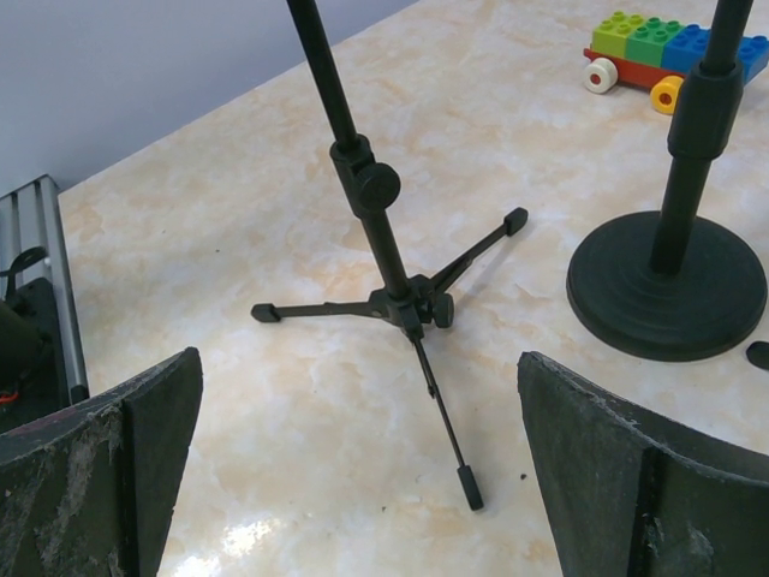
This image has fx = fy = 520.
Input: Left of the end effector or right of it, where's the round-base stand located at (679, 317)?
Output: right
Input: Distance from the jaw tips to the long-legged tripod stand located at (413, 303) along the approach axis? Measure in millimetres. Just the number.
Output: 118
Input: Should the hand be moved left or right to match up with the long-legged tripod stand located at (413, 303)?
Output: right
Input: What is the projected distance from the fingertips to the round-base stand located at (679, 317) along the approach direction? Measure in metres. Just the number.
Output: 0.098
